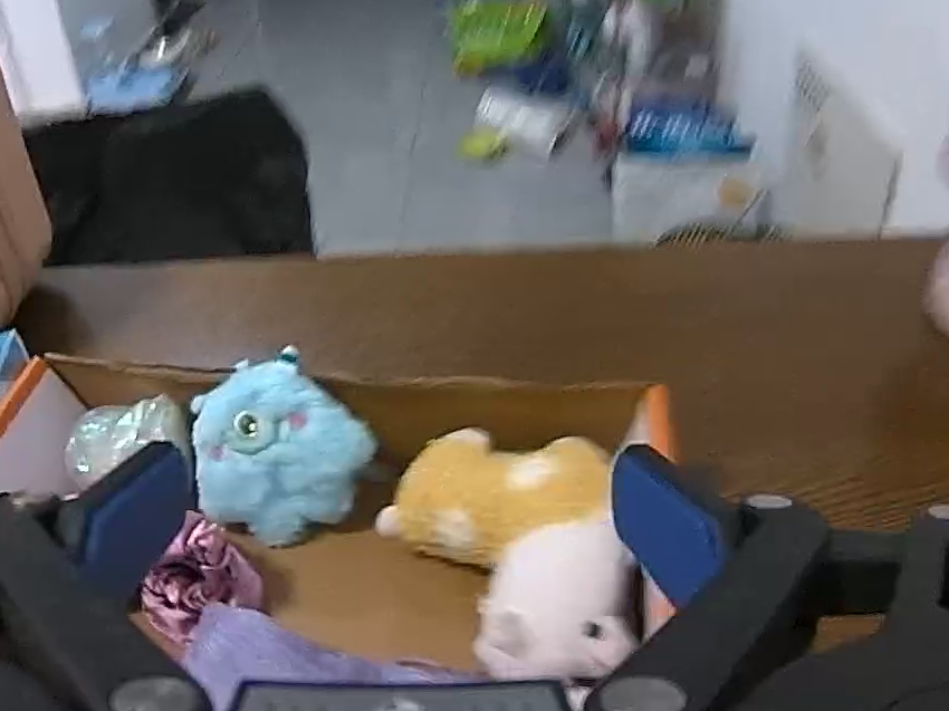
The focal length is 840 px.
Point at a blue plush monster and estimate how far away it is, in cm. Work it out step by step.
Pixel: (278, 450)
Endpoints: (209, 391), (338, 523)
Span in the image = sqrt((338 - 209)**2 + (523 - 391)**2) = 185 px
True span ~ 8.9 cm
Distance from the camera = focal length * true span / span in the image = 840 * 8.9 / 185 = 40.4 cm
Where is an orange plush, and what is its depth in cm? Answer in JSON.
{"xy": [501, 500], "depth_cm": 34.6}
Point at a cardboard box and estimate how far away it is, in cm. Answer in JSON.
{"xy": [513, 405], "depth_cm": 38.3}
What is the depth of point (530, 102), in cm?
243.0
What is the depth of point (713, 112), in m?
1.837
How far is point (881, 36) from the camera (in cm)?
101.2
